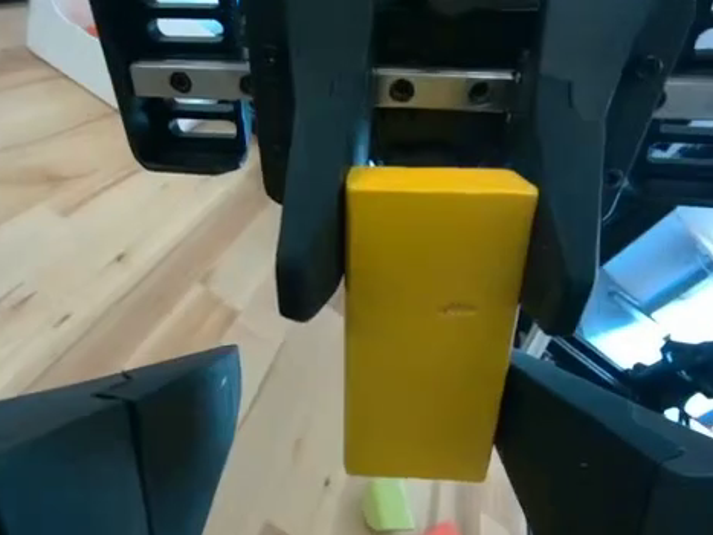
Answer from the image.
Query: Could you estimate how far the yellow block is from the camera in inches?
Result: 3.4
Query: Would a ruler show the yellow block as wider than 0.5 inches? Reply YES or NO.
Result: YES
